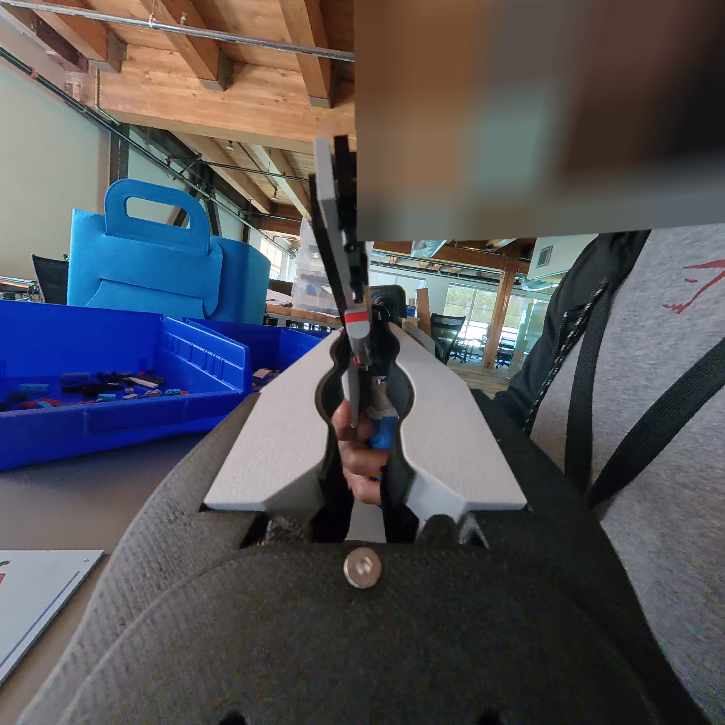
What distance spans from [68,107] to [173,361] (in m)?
5.306

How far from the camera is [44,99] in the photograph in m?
3.311

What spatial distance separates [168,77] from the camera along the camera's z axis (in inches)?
136.64

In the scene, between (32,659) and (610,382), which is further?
(610,382)

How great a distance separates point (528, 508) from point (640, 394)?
165mm

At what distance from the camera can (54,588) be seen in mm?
157

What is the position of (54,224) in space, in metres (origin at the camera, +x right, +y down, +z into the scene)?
(-3.652, -1.635, 3.603)

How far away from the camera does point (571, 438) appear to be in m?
0.213

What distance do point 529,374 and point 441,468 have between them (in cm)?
36.3

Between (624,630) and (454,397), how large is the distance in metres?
0.055

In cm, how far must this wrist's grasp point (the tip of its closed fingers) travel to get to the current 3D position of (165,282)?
58.4

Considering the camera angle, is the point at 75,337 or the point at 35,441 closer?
the point at 35,441

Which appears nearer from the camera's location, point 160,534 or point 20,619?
point 160,534

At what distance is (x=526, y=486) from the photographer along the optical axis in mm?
67

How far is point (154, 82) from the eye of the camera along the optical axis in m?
3.486

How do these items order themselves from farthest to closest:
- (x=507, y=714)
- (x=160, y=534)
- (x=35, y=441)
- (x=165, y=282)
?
(x=165, y=282), (x=35, y=441), (x=160, y=534), (x=507, y=714)

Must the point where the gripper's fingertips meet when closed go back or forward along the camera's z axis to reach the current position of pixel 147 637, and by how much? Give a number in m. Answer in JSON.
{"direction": "back", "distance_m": 0.109}

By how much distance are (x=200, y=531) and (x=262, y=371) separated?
0.601m

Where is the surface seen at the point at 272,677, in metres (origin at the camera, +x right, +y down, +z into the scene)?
(-0.012, 0.041, 0.040)

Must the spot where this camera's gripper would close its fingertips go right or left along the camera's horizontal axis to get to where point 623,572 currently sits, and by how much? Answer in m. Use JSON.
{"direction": "right", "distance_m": 0.045}

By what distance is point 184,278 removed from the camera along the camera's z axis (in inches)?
22.91

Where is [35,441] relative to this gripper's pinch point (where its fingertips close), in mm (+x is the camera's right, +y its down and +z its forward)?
(-250, 77, 80)

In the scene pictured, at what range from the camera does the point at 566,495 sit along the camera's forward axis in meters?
0.065

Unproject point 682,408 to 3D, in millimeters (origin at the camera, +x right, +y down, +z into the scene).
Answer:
(153, 22, 146)

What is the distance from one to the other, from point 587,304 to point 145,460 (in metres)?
0.428

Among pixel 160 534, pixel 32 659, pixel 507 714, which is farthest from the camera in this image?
pixel 32 659

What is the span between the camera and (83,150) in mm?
3779
